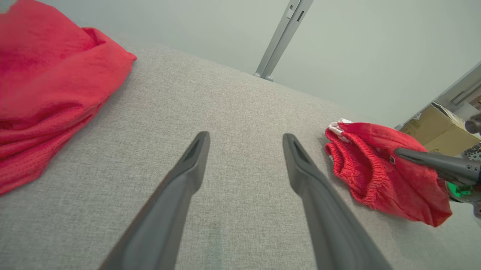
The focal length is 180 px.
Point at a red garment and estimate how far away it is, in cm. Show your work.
Location: (395, 185)
Edges: (377, 209), (400, 132)
Size in the image = √((400 - 377)² + (209 - 132)²) = 80 px
Real size ≈ 11.0 cm
Depth = focal length · real size / size in the image = 180 · 11.0 / 80 = 24.8 cm
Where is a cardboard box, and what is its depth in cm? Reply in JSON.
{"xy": [438, 130], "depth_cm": 88.5}
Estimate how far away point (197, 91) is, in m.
0.267
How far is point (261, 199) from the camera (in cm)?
19.1
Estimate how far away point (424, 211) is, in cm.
20.9
